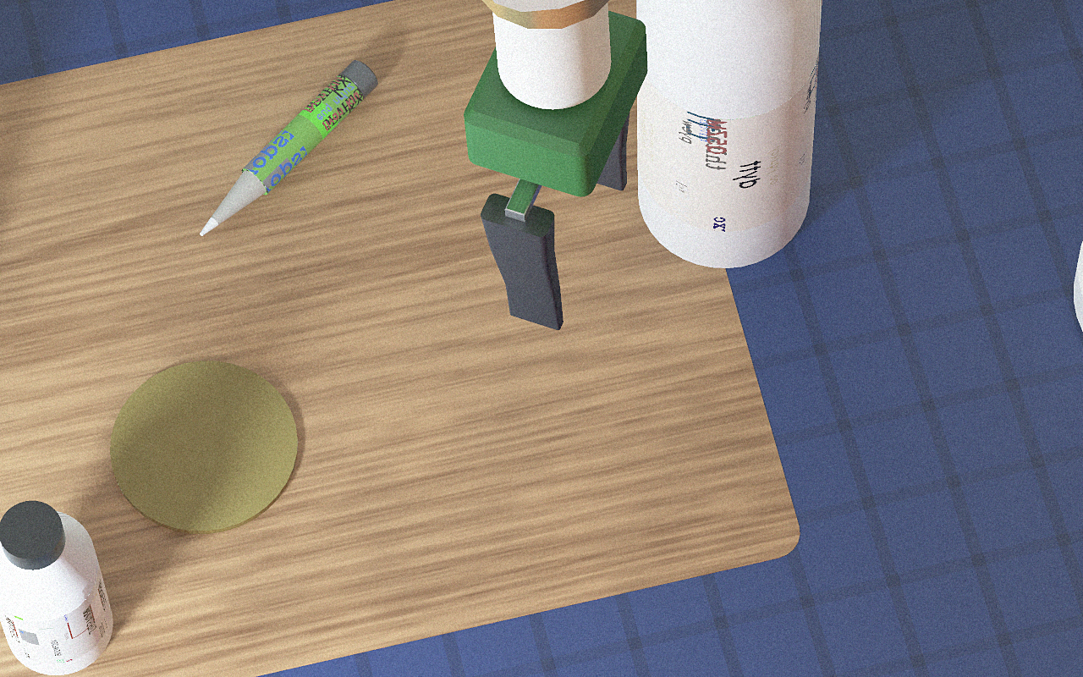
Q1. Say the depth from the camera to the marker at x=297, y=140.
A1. 2.33 meters

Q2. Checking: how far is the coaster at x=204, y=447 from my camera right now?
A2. 2.26 meters

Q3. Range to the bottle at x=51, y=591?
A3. 2.14 meters

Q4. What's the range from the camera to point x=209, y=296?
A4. 2.31 meters

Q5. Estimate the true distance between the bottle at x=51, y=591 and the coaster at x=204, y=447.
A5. 0.15 meters

